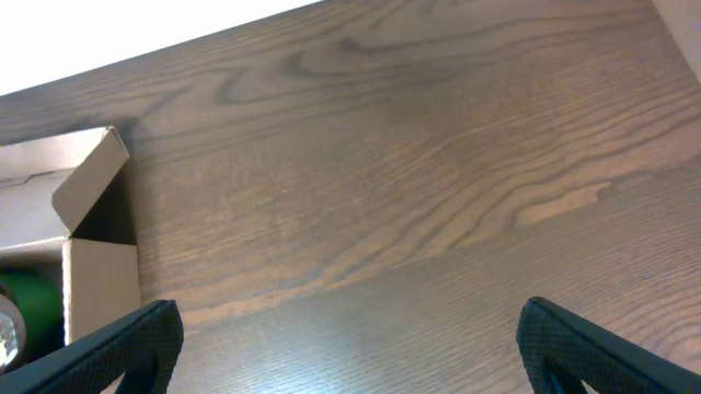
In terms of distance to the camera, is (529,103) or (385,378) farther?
(529,103)

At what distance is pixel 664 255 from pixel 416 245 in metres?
0.271

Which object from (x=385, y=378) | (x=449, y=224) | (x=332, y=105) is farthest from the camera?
(x=332, y=105)

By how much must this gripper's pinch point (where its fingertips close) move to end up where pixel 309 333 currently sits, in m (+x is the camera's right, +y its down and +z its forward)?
(-0.040, 0.112, 0.283)

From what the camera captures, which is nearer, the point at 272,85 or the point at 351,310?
the point at 351,310

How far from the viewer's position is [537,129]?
1.374ft

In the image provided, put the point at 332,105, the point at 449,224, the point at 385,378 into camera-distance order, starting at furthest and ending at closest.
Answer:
the point at 332,105 → the point at 449,224 → the point at 385,378

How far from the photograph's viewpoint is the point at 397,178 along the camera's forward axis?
41.1 cm

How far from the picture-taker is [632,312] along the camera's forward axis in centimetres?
37.4

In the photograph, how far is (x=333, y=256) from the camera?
39.4 cm

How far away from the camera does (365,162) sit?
416mm

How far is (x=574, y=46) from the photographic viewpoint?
0.441 metres

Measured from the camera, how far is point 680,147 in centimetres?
41.0

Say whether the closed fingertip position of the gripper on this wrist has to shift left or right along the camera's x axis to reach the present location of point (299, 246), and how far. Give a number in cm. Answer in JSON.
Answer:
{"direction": "left", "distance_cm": 5.3}

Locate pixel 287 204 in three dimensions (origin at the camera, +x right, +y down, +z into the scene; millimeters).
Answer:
(-69, 10, 408)

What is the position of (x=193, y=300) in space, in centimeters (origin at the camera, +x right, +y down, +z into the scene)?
(-16.9, 11.6, 38.9)

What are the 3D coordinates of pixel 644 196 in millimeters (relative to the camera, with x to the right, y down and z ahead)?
(337, 1, 399)

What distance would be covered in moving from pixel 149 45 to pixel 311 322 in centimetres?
39.9

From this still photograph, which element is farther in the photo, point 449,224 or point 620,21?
point 620,21

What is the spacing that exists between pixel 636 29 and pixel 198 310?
0.628 metres

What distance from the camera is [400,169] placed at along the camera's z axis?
0.413 meters

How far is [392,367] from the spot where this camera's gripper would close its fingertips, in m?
0.313

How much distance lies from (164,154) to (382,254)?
0.934 ft

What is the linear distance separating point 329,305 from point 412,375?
112 millimetres

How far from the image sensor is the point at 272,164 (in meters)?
0.419

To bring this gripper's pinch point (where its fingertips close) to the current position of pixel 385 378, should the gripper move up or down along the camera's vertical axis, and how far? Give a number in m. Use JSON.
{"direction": "down", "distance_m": 0.155}

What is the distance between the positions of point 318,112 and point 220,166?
0.437ft
